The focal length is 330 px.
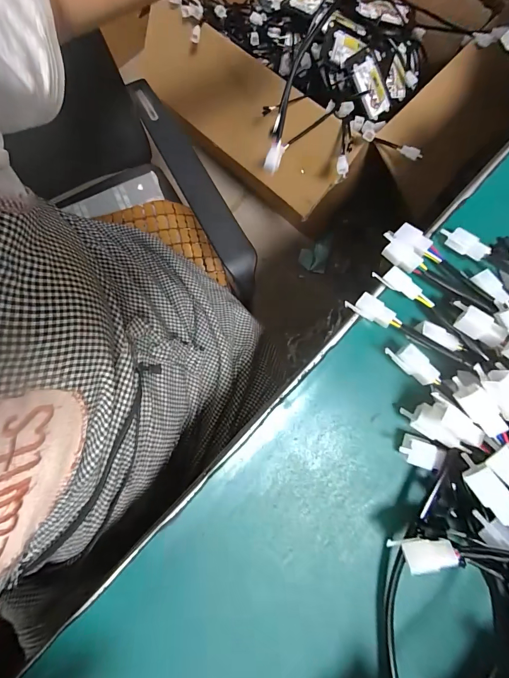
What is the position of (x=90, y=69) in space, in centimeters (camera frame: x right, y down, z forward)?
(-24.5, -40.5, 40.6)

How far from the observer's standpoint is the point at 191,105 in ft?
2.611

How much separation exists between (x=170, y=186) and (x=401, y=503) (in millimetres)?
662

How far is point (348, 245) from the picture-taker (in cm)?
108.5

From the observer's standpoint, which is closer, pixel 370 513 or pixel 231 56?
pixel 370 513

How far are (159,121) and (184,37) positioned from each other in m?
0.389

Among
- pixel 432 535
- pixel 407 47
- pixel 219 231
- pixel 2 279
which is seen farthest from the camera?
pixel 407 47

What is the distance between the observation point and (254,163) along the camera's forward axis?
0.726 metres

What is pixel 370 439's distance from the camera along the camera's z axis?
11.29 inches

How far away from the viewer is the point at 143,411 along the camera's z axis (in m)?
0.309

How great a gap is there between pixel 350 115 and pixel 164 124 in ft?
1.150

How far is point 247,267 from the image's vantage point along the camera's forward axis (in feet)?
1.495

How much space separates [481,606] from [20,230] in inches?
15.22

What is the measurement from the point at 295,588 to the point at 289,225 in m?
1.018

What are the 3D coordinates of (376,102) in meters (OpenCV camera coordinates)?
(0.267, -0.528, 0.650)

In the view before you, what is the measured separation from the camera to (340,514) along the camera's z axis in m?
0.278

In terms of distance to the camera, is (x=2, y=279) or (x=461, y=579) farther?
(x=461, y=579)

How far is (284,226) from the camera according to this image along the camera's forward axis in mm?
1106

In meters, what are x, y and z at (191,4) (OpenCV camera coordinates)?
(-0.132, -0.707, 0.557)

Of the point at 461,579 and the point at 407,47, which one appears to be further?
the point at 407,47

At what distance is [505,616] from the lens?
27.7 cm

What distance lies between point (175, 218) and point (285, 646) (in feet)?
1.875

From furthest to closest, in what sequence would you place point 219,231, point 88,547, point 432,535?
point 219,231 → point 88,547 → point 432,535
